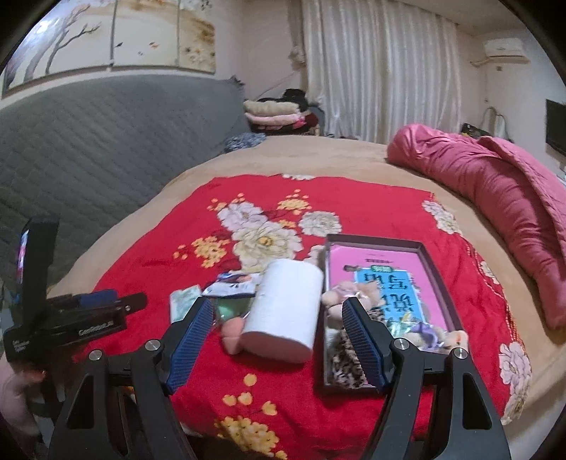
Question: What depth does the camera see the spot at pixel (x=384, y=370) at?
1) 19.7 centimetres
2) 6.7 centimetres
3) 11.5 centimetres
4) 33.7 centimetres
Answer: 2)

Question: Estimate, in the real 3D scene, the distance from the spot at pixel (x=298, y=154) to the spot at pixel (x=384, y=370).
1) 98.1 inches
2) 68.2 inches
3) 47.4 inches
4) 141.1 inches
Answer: 3)

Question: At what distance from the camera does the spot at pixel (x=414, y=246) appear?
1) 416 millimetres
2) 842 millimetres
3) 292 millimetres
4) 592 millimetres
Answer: 1)

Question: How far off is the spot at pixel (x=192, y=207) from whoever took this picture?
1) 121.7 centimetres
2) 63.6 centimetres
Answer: 2)

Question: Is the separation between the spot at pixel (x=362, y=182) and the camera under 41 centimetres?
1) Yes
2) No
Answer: 2)

